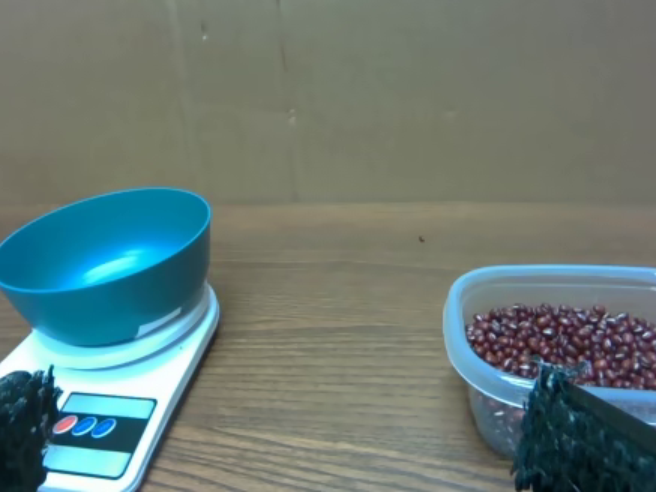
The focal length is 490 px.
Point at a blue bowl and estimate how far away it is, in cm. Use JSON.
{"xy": [98, 269], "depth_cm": 44.1}
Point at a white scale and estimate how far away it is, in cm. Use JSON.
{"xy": [125, 381], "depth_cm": 34.0}
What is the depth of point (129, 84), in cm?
64.3
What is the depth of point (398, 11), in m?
0.532
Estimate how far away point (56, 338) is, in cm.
34.1
